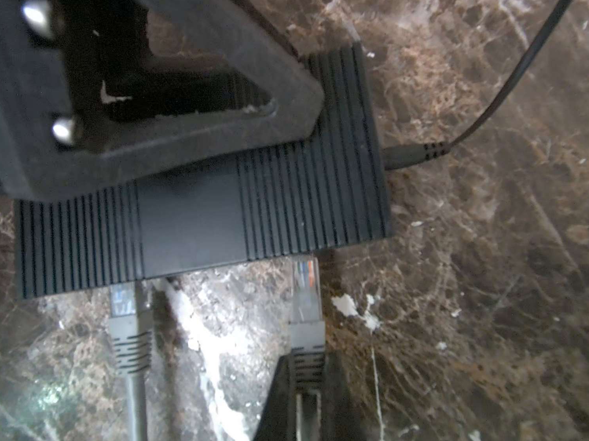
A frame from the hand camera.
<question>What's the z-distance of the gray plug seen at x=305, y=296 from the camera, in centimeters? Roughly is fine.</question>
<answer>Approximately 10 centimeters.</answer>
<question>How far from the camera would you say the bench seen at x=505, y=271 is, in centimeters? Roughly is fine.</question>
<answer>Approximately 10 centimeters.</answer>
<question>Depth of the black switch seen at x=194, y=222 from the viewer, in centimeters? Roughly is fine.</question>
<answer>Approximately 10 centimeters.</answer>
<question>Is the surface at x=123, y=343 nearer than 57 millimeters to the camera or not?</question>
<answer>No.</answer>
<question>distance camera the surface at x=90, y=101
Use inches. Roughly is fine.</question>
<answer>Approximately 3 inches.</answer>
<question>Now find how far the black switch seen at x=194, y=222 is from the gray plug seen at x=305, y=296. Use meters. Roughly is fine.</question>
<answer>Approximately 0.05 meters.</answer>
